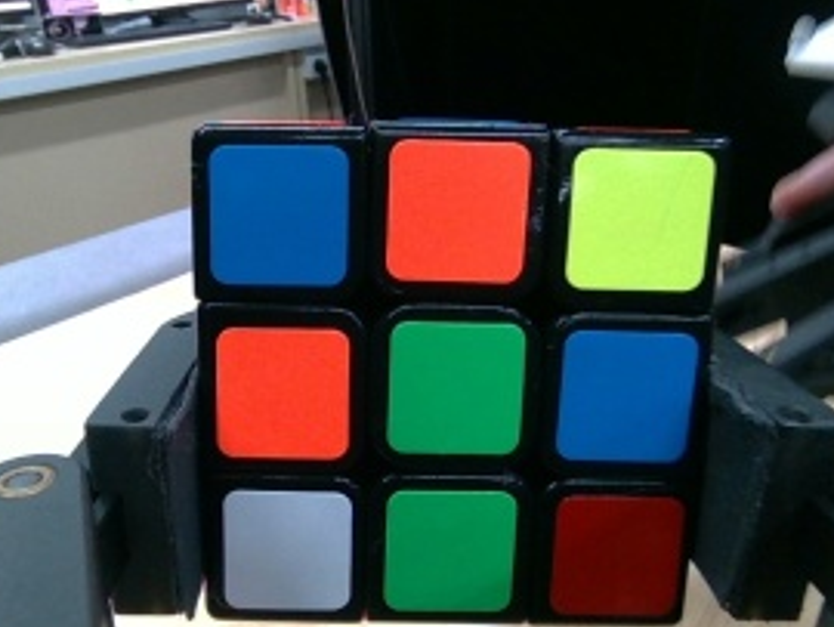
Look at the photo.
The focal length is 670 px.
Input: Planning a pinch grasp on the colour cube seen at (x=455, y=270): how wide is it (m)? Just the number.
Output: 0.062
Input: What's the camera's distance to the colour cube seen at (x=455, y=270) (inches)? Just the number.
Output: 3.1
